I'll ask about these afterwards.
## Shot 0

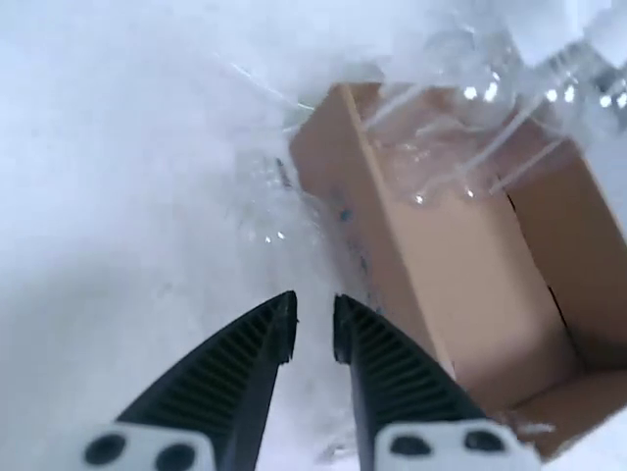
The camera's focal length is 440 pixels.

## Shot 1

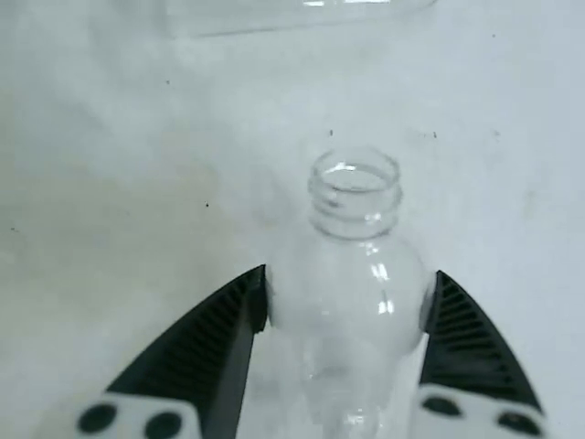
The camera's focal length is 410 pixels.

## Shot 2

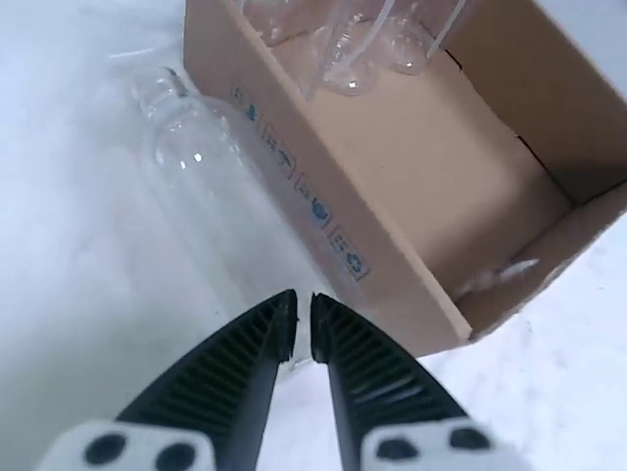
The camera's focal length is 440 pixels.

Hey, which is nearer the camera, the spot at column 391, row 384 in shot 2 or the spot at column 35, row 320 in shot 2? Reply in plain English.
The spot at column 391, row 384 in shot 2, I think.
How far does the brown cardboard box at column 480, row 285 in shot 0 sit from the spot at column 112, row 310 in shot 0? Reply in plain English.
Approximately 8.0 inches.
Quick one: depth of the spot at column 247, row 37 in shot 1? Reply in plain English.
The camera is 6.0 inches from the spot at column 247, row 37 in shot 1.
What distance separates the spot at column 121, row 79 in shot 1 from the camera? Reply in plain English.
About 5.7 inches from the camera.
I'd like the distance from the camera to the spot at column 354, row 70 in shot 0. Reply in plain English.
Roughly 10.7 inches from the viewpoint.
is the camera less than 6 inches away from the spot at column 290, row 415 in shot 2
No.
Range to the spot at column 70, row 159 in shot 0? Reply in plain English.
6.9 inches, roughly.
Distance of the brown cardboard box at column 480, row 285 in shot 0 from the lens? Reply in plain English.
Depth: 10.7 inches.
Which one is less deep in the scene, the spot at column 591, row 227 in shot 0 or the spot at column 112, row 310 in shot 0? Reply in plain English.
Pretty sure it's the spot at column 112, row 310 in shot 0.
